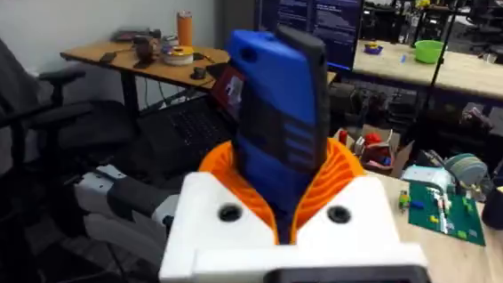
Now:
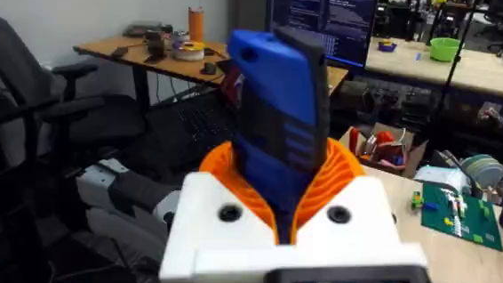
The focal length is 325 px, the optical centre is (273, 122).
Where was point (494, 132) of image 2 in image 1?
[477, 131]
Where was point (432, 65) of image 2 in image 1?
[417, 67]
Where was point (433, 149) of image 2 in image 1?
[418, 149]
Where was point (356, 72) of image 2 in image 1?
[344, 75]
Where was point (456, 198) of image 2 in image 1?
[441, 196]
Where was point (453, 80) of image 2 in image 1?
[438, 81]
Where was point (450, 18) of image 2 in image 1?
[433, 21]
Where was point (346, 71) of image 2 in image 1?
[334, 74]
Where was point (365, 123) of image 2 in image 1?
[353, 124]
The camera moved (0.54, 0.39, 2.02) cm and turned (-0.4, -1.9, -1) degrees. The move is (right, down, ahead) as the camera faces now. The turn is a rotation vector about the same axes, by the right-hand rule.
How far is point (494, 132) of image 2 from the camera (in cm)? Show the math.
Match in image 1: (477, 131)
Lens distortion: small
Corrected for the turn = (477, 131) rotated by (0.4, 1.9, 1) degrees = (492, 133)
Disparity in x = 492 - 494 = -2 px, too small to triangulate
Depth ≈ 192.6 cm
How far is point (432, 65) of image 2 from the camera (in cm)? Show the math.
Match in image 1: (417, 67)
Lens distortion: small
Corrected for the turn = (417, 67) rotated by (0.4, 1.9, 1) degrees = (431, 66)
Disparity in x = 431 - 432 = -1 px, too small to triangulate
Depth ≈ 220.6 cm
